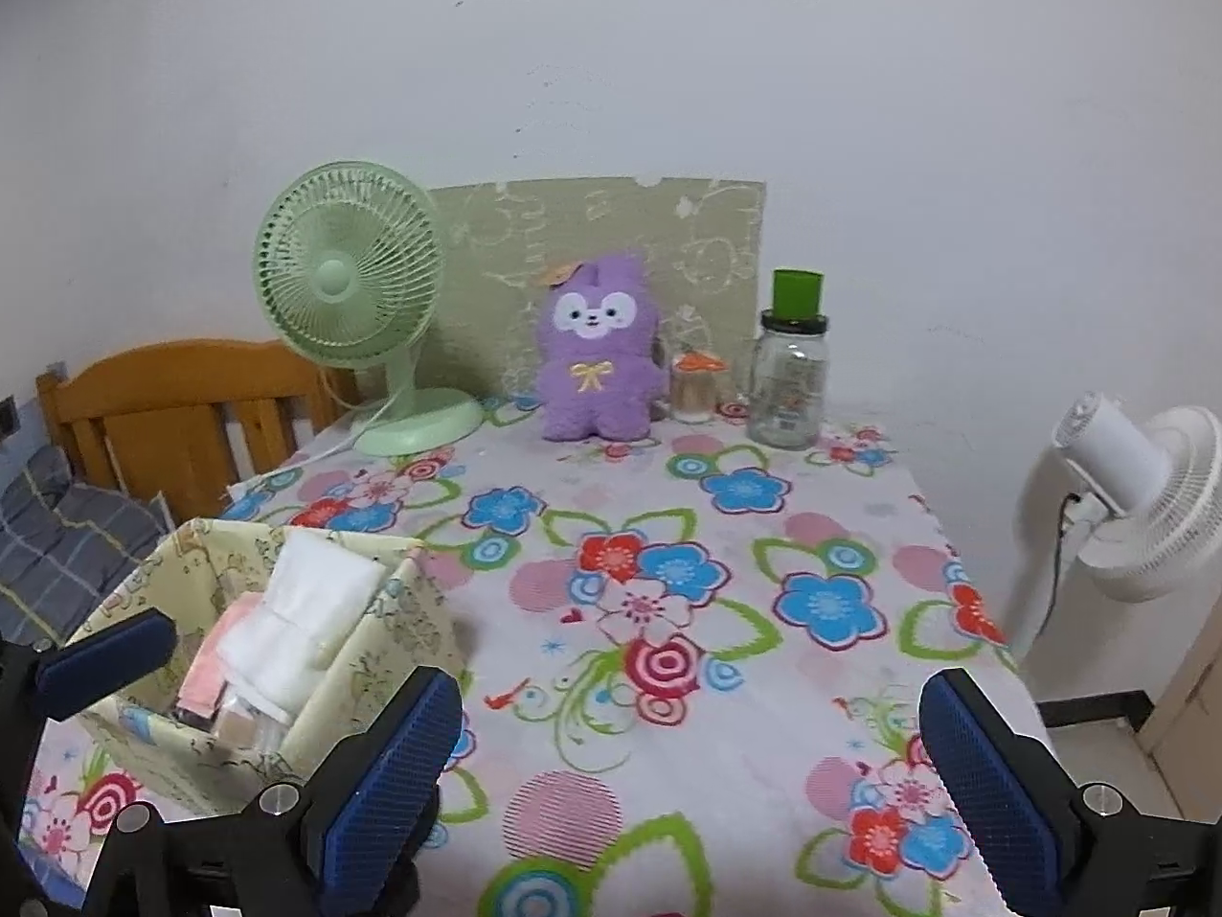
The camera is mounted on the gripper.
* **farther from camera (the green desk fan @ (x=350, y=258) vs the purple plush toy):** The purple plush toy
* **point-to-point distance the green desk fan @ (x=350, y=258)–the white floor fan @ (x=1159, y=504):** 95.6 centimeters
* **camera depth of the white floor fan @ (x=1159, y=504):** 57.2 centimeters
